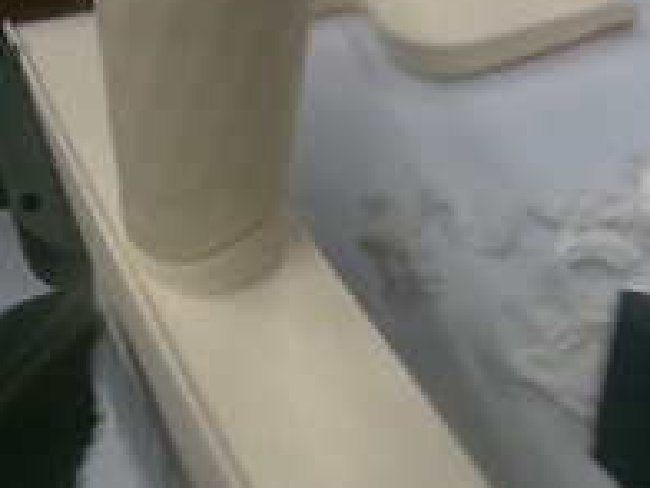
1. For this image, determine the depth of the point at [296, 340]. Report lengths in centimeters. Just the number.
8.4
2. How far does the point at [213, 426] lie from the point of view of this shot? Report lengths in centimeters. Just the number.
7.6
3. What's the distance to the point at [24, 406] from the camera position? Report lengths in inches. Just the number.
2.7
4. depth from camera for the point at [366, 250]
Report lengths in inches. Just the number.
10.4
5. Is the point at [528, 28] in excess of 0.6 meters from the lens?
no
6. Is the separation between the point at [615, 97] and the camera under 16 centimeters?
no
